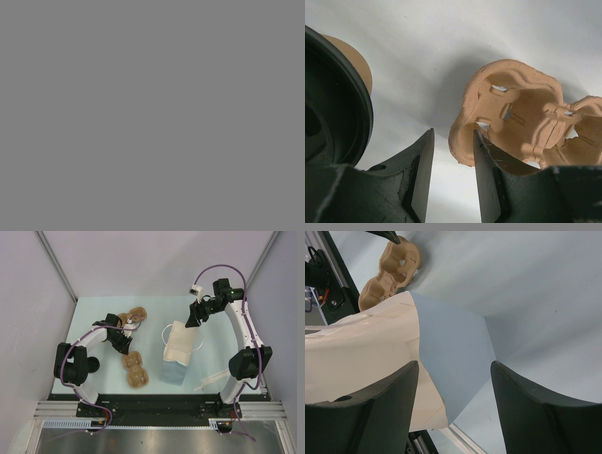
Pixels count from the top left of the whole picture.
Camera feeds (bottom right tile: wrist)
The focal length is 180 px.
Operator: Now determine: the blue paper bag at (448, 352) or the spot at (489, 349), which is farther from the camera?
Robot: spot at (489, 349)
Operator: How far does the spot at (522, 430) lie from the point of view of this shot (inches)? Leave out the unit.
Robot: 3.2
Operator: Could you estimate how far the spot at (533, 417) is from the camera (inches)? Leave out the unit.
Robot: 2.7
Operator: What's the z-distance of the spot at (486, 429) from the camera (inches)? Leave out the unit.
Robot: 15.6
Operator: Let me check the distance from the blue paper bag at (448, 352) to the spot at (533, 417). Use inches. Leave out the unit.
Robot: 4.7
Operator: Determine whether the spot at (572, 261) is located at a distance greater than 30 in from the camera. Return a boolean.
Robot: false
Operator: The spot at (564, 306) — depth (inches)? Leave out the unit.
Robot: 13.2
